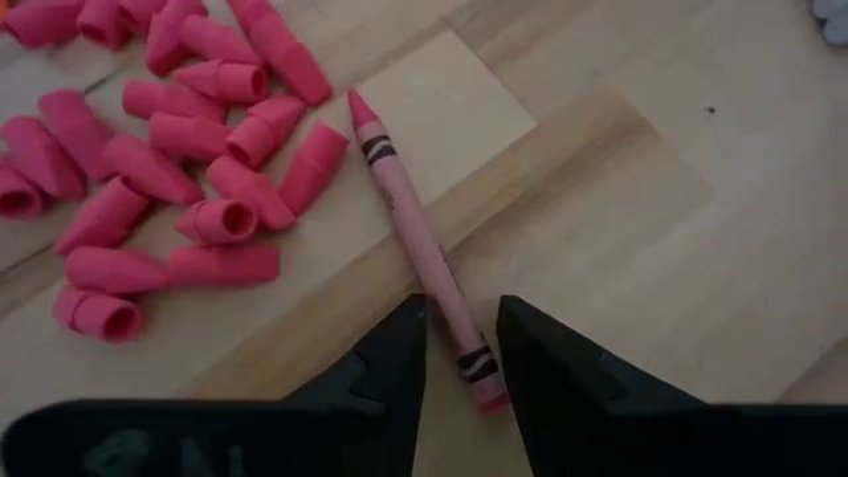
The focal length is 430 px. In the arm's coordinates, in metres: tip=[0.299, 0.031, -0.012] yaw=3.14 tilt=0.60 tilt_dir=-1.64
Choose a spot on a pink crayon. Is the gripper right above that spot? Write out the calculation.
Pink crayon: pixel (418, 244)
Going straight down, the gripper lands at: (466, 316)
Offset right in the picture ≈ -0.012 m
Offset up in the picture ≈ 0.018 m
Picture right, in the arm's axes = (cos(yaw), sin(yaw)) = (cos(3.14), sin(3.14)) = (-1.000, 0.002)
Picture up, in the arm's axes = (-sin(yaw), cos(yaw)) = (-0.002, -1.000)
Move = offset right · picture right + offset up · picture up = -0.012 · (-1.000, 0.002) + 0.018 · (-0.002, -1.000) = (0.012, -0.018) m
Goal = tip + move = (0.299, 0.031) + (0.012, -0.018) = (0.311, 0.013) m
Length of the move = √(0.012² + (-0.018)²) = 0.022 m
Lined up (within 0.02 m)? 0.022 ≥ 0.02, so no
